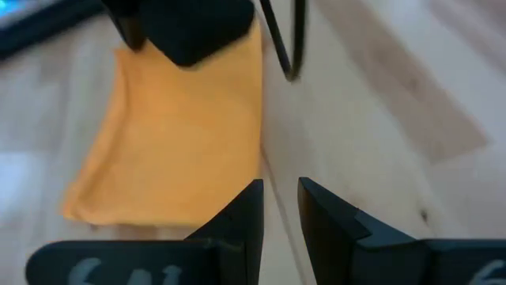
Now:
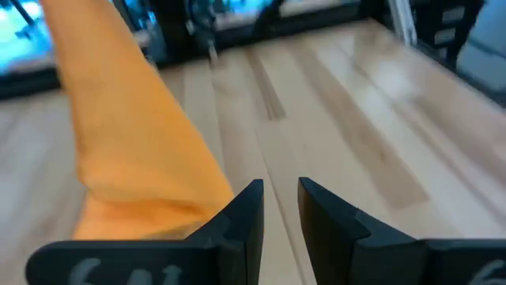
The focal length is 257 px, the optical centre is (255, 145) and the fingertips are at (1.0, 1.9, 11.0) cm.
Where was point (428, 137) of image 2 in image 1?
[488, 47]
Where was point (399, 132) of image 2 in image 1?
[441, 46]
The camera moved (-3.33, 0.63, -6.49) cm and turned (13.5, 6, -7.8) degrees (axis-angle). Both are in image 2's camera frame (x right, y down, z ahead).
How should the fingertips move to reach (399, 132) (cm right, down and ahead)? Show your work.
In image 1: (441, 46)
Lens distortion: small
Corrected for the turn = (441, 46) rotated by (-13.5, -6, 7.8) degrees = (402, 136)
Shift in y = 136 - 132 = 4 px, too small to triangulate
Depth ~ 28.4 cm
Right of the camera ~ 16.1 cm
Down from the camera ~ -1.4 cm
From the fingertips = (right, down, depth) - fingertips = (16.1, -1.4, 28.4) - (1.0, 1.9, 11.0) = (15.1, -3.3, 17.4) cm
Is that point where the fingertips would close? no
